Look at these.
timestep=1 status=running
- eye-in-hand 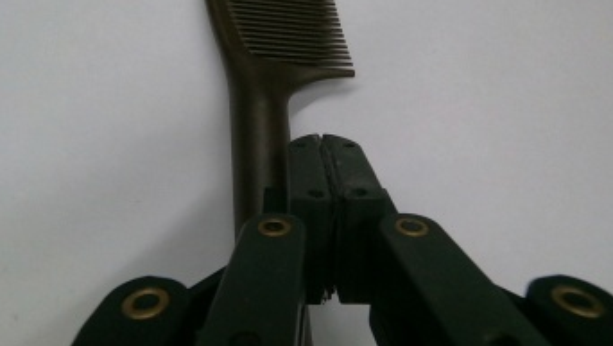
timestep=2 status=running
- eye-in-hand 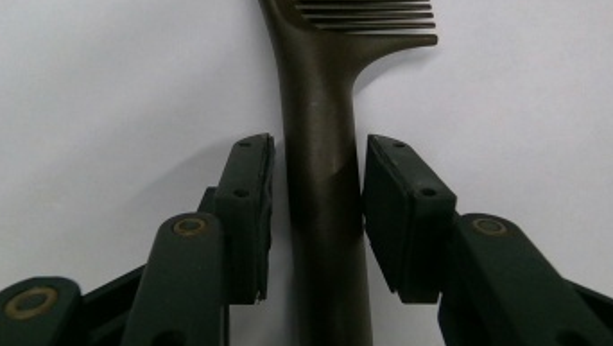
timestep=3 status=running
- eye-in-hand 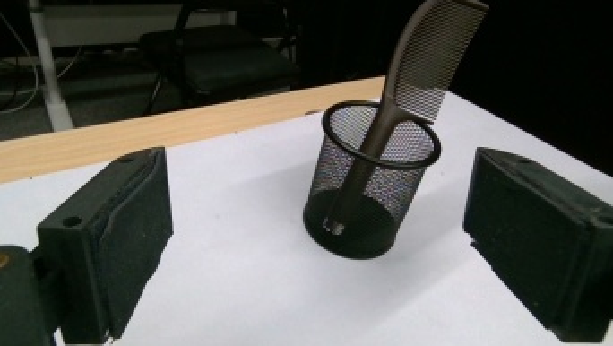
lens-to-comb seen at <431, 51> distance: 31.7 centimeters
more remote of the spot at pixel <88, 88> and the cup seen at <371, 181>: the spot at pixel <88, 88>
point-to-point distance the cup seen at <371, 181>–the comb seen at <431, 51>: 12.6 centimeters
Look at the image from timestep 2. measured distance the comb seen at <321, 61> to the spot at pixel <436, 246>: 4.9 centimeters
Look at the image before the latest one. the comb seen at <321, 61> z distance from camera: 9.3 centimeters
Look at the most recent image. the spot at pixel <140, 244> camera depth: 8.5 centimeters
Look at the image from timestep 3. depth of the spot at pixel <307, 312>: 27.1 centimeters
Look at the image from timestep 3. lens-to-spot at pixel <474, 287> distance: 31.8 centimeters
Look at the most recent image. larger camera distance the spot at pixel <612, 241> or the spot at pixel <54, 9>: the spot at pixel <54, 9>
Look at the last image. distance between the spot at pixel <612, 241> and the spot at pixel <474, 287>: 27.3 centimeters
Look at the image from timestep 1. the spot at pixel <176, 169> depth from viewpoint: 12.4 centimeters
